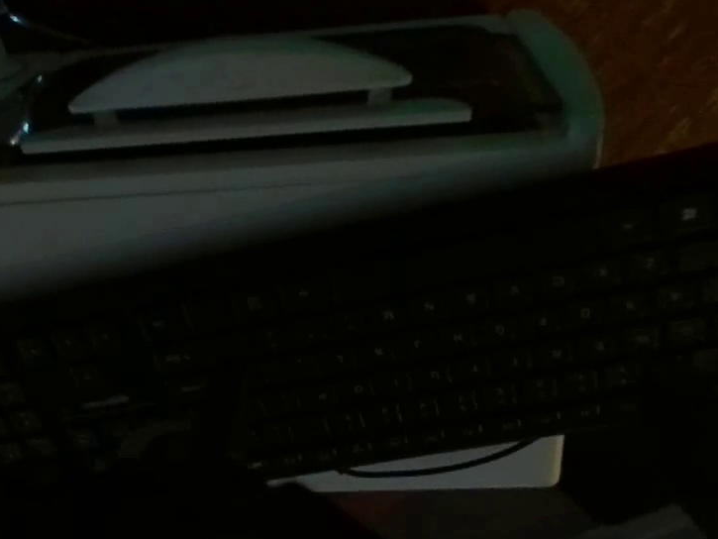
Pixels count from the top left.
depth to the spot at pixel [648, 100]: 52.2 centimeters
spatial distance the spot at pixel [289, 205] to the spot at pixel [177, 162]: 5.3 centimeters
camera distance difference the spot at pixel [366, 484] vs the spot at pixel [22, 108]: 6.1 centimeters
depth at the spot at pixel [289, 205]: 32.7 centimeters
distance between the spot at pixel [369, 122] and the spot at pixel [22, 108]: 18.7 centimeters
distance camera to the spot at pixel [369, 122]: 30.9 centimeters
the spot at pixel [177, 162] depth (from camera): 32.2 centimeters
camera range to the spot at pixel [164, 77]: 30.1 centimeters
